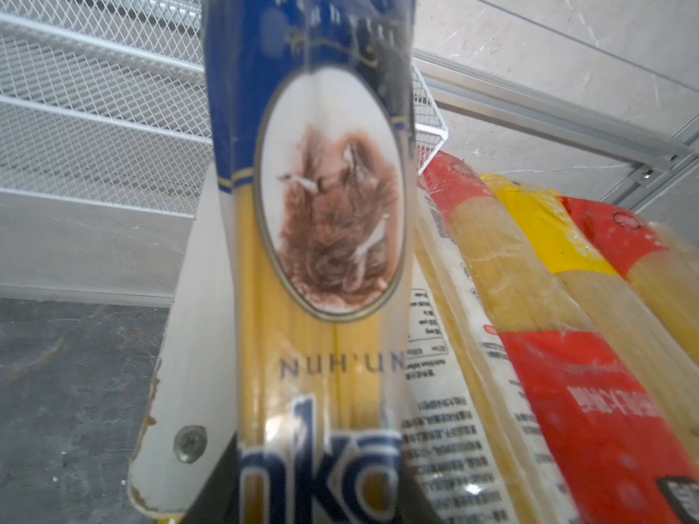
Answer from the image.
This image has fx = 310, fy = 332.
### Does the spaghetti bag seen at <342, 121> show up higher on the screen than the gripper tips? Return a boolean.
True

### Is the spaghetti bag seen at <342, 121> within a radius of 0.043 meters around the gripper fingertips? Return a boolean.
False

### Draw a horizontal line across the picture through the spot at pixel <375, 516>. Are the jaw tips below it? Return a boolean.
False

